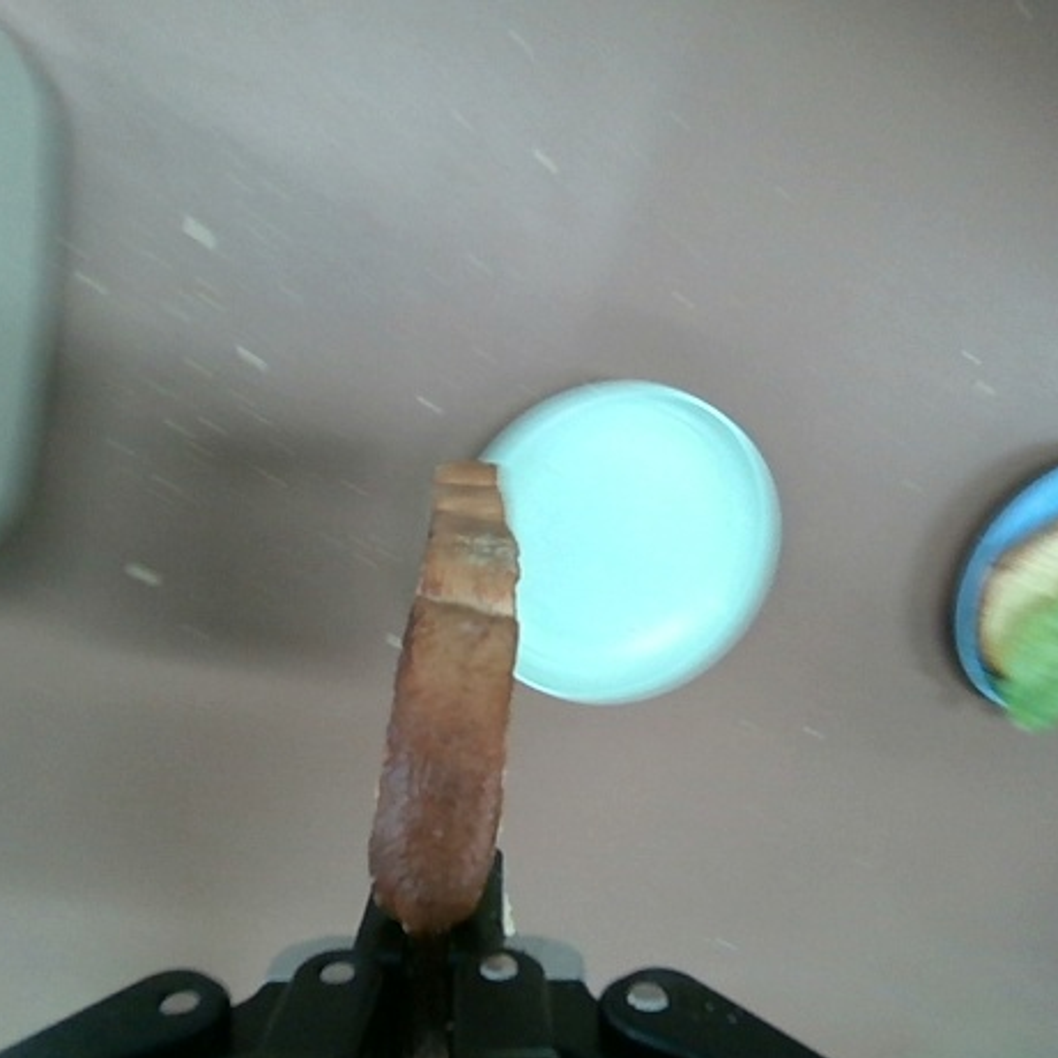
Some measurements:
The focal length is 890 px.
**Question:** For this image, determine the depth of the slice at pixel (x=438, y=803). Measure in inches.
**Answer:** 5 in

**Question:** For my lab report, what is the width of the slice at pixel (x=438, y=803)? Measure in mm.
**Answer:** 17 mm

